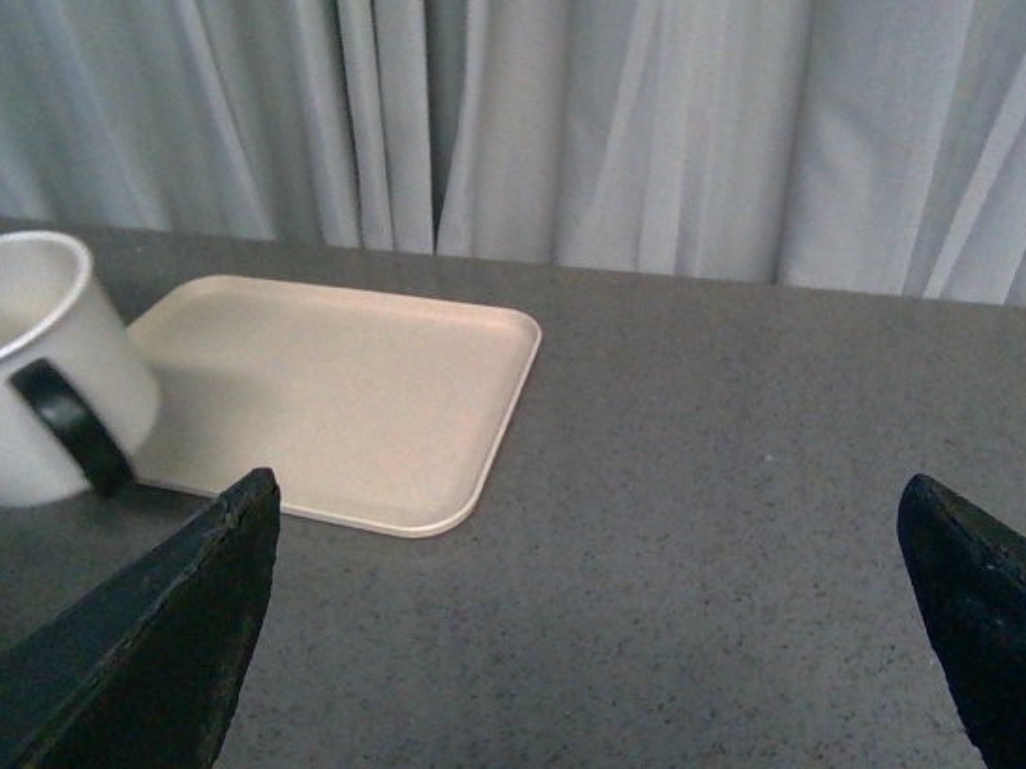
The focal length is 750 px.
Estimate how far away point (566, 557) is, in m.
0.40
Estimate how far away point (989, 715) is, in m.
0.08
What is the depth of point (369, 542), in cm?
40.5
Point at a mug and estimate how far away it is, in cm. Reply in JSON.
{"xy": [42, 392], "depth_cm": 30.6}
